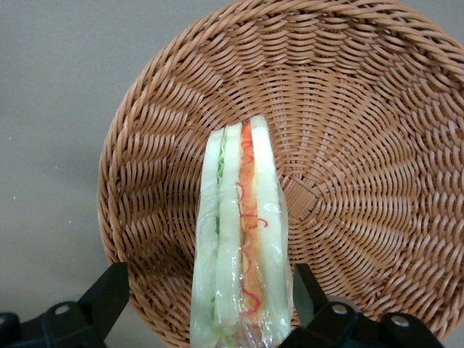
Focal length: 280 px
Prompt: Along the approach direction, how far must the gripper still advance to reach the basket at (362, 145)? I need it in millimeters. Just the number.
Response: 75

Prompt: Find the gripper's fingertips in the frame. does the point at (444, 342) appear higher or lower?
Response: lower

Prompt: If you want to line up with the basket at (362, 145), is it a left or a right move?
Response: right

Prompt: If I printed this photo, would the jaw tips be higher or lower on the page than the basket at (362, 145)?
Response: lower

